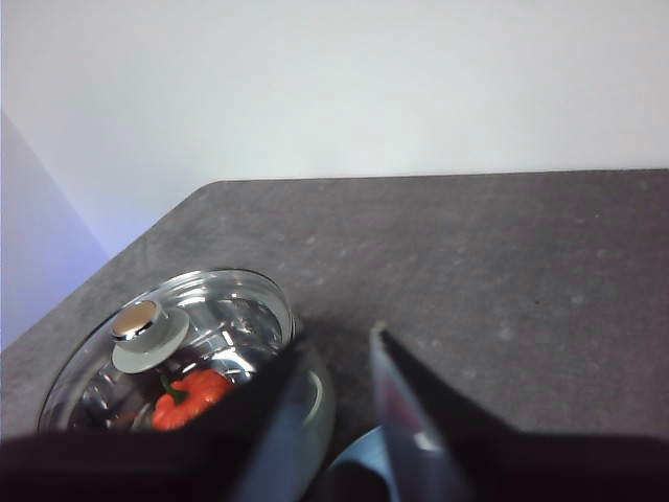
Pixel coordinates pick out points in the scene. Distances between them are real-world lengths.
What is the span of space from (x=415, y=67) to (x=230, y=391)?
714mm

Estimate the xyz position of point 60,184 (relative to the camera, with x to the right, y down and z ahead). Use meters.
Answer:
(-0.864, -0.199, 1.449)

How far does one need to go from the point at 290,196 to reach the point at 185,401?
0.57 meters

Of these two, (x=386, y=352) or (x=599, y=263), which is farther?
(x=599, y=263)

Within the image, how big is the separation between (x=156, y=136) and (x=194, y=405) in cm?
84.9

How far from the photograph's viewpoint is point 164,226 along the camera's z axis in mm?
1004

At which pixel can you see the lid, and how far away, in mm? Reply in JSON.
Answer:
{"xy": [240, 315], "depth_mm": 512}

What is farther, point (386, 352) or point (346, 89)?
point (346, 89)

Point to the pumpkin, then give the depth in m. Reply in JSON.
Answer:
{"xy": [188, 395], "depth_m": 0.433}

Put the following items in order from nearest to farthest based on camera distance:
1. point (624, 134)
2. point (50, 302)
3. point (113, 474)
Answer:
1. point (113, 474)
2. point (624, 134)
3. point (50, 302)

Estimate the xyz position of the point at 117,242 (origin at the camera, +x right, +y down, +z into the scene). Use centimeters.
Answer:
(-72.5, -2.4, 152.4)

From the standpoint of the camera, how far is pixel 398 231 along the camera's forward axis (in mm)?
723

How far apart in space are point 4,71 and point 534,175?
127.7 centimetres

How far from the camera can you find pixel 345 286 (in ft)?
2.16

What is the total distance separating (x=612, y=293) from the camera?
1.668ft

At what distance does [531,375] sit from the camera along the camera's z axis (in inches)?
18.10

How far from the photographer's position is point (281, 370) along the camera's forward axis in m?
0.10

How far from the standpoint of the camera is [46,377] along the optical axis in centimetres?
70.1

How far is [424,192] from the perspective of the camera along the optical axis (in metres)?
0.79
